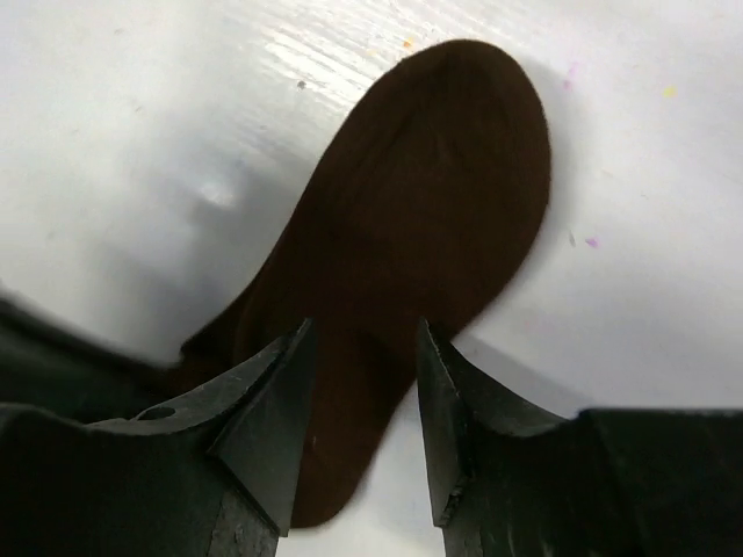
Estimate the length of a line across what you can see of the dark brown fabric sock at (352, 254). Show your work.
True size ≈ 7.9 cm
Edge pixels: (294, 212), (456, 331)
Size in pixels = √((456 − 294)² + (331 − 212)²) = 201 px
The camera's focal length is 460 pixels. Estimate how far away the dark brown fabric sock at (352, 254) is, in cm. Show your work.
Distance from the camera = focal length × true size / size in pixels = 460 × 7.9 / 201 = 18.1 cm
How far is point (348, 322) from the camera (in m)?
0.182
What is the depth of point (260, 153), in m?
0.187
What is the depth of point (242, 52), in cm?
18.4
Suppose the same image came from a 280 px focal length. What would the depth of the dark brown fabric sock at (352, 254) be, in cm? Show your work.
Distance from the camera = focal length × true size / size in pixels = 280 × 7.9 / 201 = 11.0 cm
